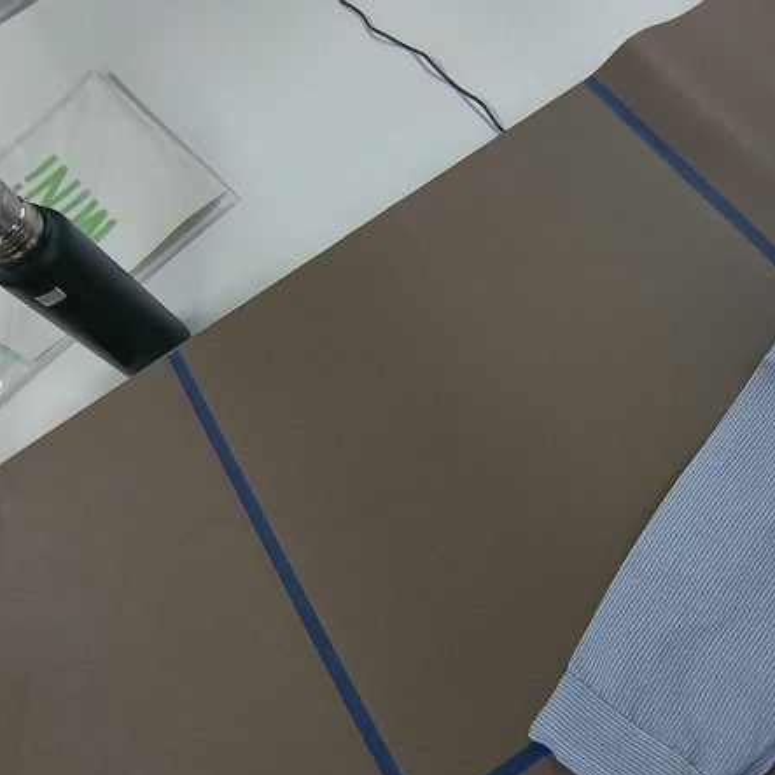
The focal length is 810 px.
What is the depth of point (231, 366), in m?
0.622
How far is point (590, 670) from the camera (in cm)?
48.5
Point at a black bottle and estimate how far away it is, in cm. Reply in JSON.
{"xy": [32, 249], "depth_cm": 57.6}
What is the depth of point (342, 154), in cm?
82.2
